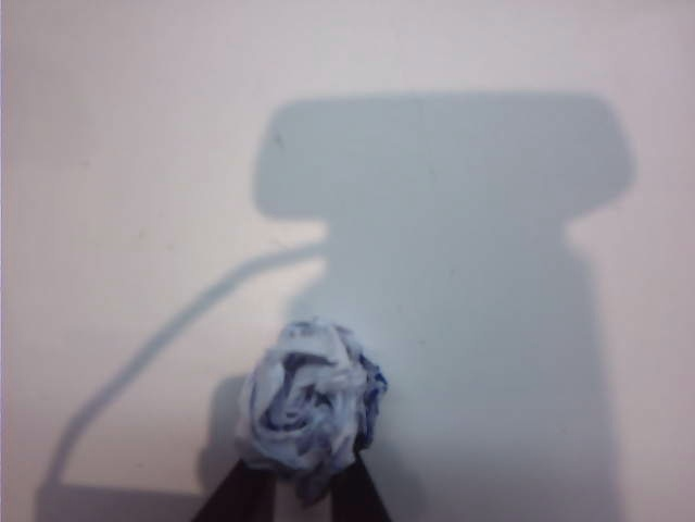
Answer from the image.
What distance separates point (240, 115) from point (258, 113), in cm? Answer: 0.5 cm.
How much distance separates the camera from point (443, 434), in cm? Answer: 11.6 cm.
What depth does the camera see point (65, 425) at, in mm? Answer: 126 mm.
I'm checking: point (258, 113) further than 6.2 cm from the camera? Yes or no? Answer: Yes.
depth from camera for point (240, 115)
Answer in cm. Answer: 11.9 cm.
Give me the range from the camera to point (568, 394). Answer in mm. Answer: 113 mm.
